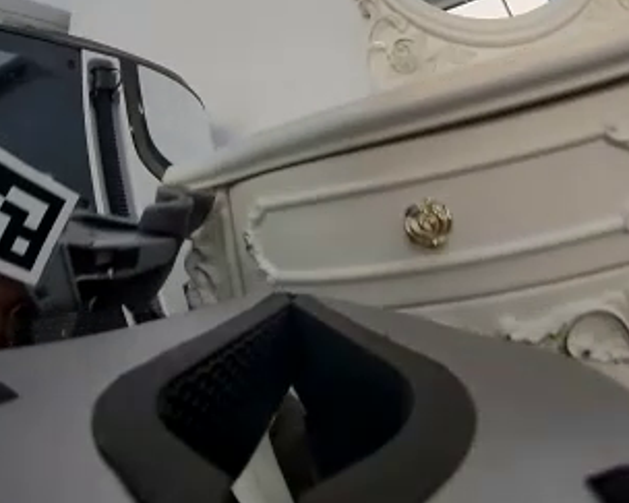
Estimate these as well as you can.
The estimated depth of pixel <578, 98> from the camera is 158mm.
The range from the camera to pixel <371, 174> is 220mm.
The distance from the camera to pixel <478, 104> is 173mm.
